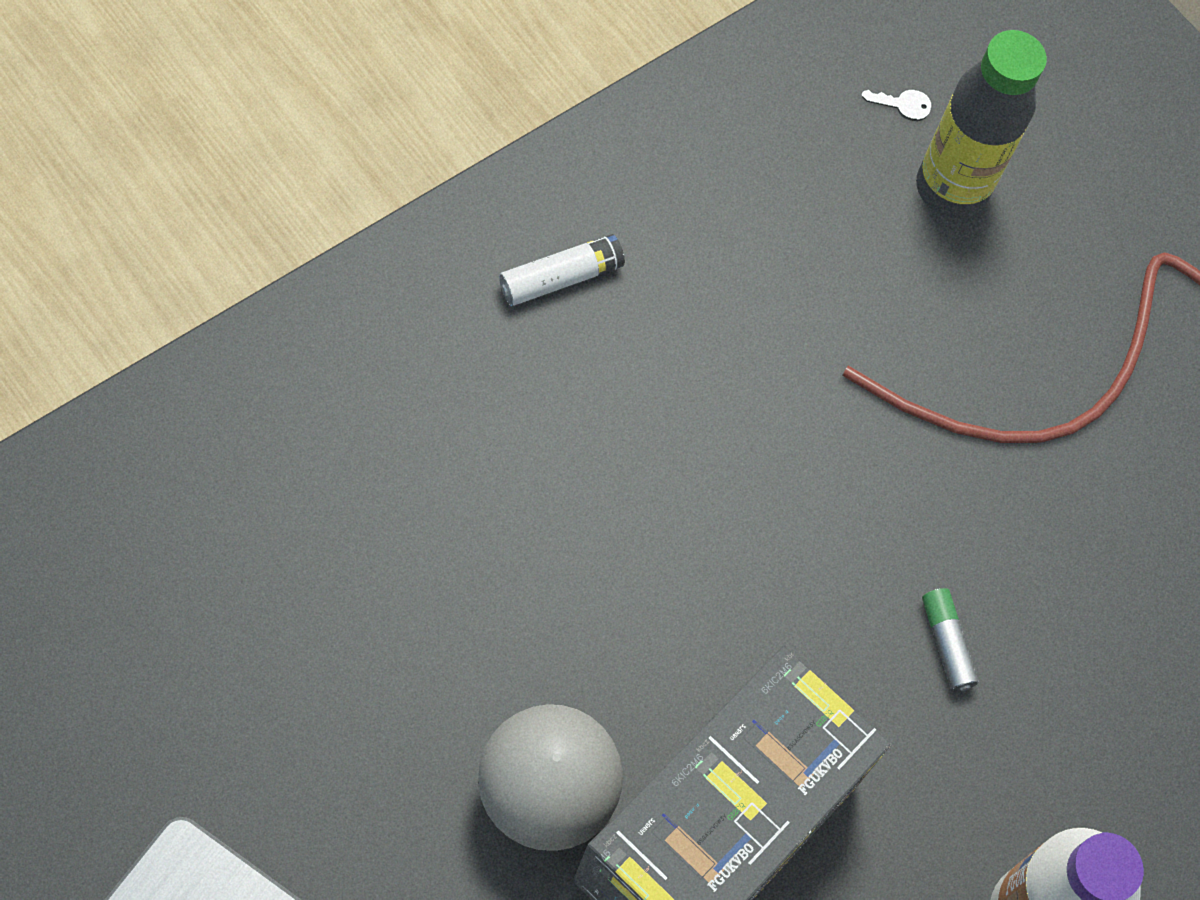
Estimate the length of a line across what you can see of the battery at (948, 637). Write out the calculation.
Actual span ≈ 5.2 cm
Opposite edges: (934, 590), (965, 689)
Span in the image = √((965 - 934)² + (689 - 590)²) = 104 px
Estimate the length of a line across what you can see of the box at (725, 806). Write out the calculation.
Actual span ≈ 6.7 cm
Opposite edges: (674, 756), (784, 863)
Span in the image = √((784 - 674)² + (863 - 756)²) = 153 px
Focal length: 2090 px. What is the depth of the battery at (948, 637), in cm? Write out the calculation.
Depth = focal length · actual span / span in the image = 2090 · 5.2 / 104 = 104.5 cm
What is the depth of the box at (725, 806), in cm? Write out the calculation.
Depth = focal length · actual span / span in the image = 2090 · 6.7 / 153 = 91.5 cm
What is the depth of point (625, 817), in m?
0.916
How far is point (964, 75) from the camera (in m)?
1.077
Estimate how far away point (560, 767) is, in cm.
93.1
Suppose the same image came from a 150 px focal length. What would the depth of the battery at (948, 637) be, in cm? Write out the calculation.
Depth = focal length · actual span / span in the image = 150 · 5.2 / 104 = 7.5 cm
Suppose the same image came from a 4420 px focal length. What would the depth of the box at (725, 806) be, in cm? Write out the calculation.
Depth = focal length · actual span / span in the image = 4420 · 6.7 / 153 = 193.6 cm
